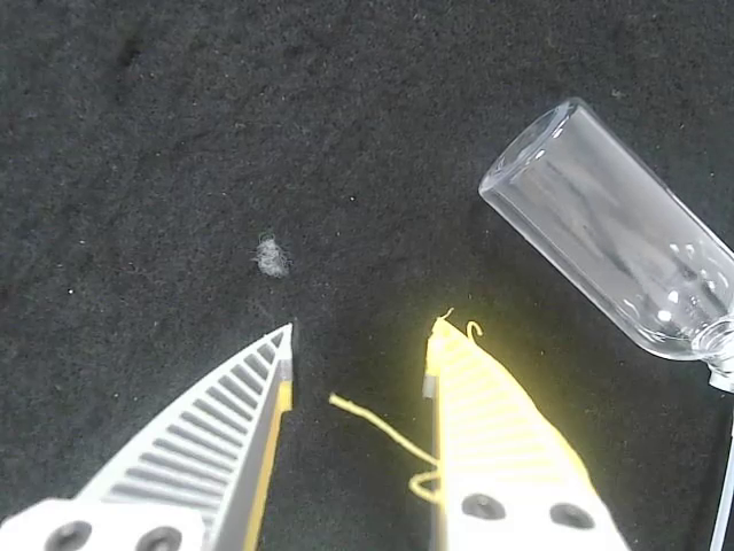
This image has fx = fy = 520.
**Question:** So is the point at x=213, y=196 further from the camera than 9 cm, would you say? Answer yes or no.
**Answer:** Yes.

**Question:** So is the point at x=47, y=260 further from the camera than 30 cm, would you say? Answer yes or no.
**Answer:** No.

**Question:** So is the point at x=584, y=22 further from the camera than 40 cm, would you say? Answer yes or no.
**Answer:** No.

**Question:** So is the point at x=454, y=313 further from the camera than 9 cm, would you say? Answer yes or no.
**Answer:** Yes.

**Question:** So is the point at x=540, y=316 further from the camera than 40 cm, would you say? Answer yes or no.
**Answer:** No.

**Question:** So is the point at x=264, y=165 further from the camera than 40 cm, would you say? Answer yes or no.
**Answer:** No.

